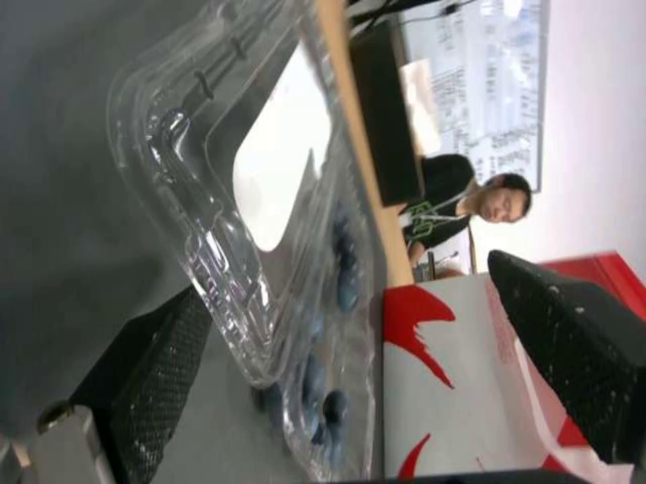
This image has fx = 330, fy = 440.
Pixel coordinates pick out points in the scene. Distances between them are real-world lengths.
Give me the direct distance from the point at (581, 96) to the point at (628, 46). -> 0.9 feet
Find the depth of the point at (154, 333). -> 0.3 feet
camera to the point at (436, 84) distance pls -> 7.5 feet
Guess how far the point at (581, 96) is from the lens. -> 7.2 feet
